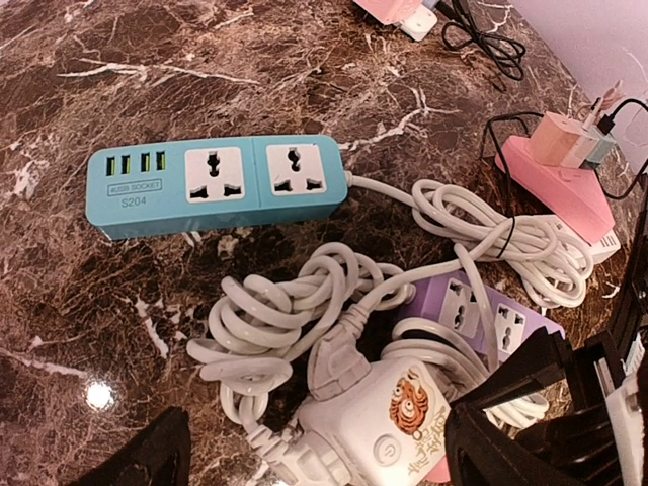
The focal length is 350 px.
fingertip-to-blue power strip near <165, 187> lateral offset	8.8 cm left.
the pink block near <570, 191> alignment move from the gripper's centerline	22.7 cm right and 2.8 cm up.
remaining stroke from the gripper tips to the blue power strip near <165, 187>	11.7 cm.
